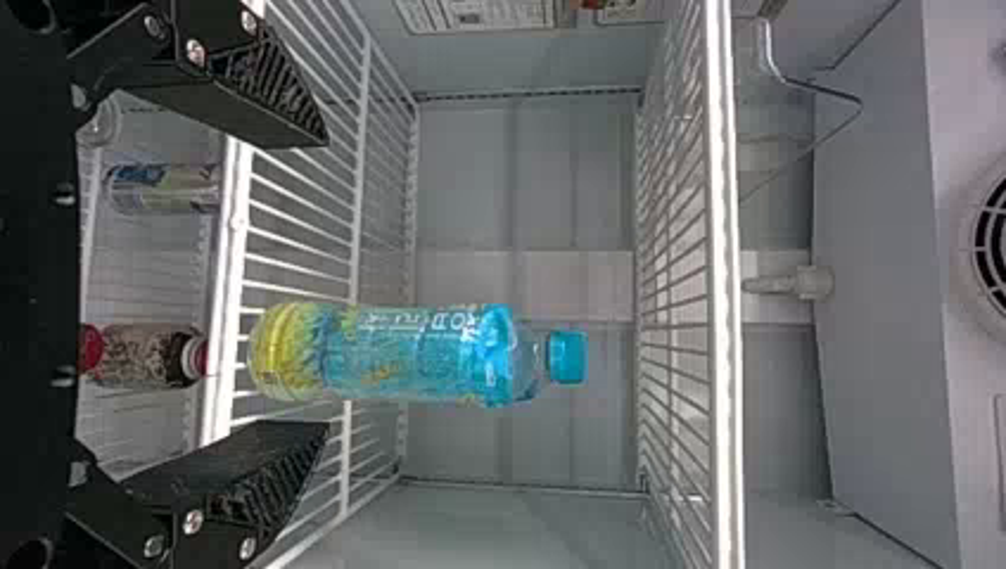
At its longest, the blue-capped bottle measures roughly 20.5 cm.
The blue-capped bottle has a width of 5.5 cm.
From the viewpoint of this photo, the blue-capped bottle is 30.2 cm away.
